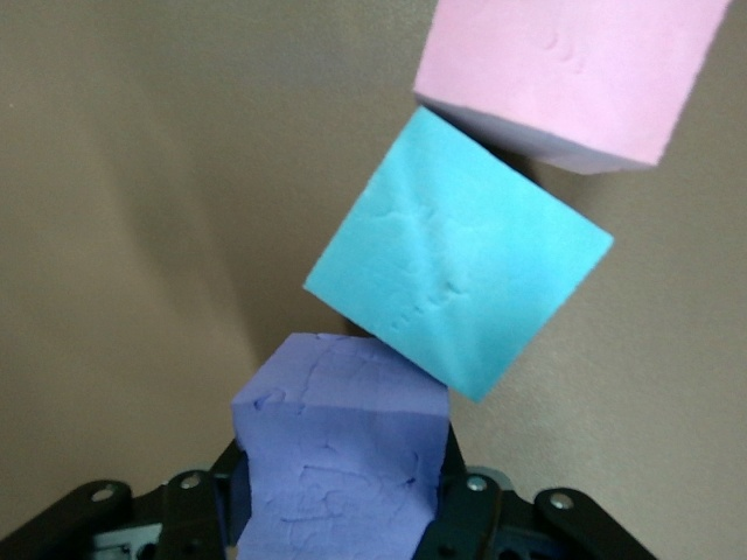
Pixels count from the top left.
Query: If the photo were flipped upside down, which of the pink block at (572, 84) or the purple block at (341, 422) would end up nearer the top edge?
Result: The purple block
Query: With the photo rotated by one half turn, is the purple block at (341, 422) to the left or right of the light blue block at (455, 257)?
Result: Right
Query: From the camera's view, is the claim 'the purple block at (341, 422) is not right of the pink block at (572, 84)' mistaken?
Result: No
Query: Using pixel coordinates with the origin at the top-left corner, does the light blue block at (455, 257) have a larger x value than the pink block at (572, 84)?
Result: No
